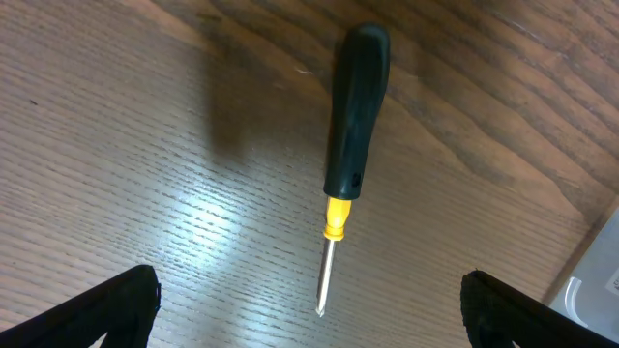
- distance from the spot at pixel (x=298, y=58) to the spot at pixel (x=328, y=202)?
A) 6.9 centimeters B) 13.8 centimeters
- A
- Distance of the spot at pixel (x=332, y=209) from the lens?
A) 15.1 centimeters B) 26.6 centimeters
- A
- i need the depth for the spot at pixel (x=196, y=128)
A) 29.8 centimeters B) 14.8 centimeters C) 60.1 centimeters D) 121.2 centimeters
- B
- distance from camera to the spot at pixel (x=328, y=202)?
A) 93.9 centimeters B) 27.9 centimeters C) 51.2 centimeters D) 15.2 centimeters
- D
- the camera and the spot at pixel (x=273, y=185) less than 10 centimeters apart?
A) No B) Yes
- A
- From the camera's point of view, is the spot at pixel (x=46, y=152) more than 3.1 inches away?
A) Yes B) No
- A
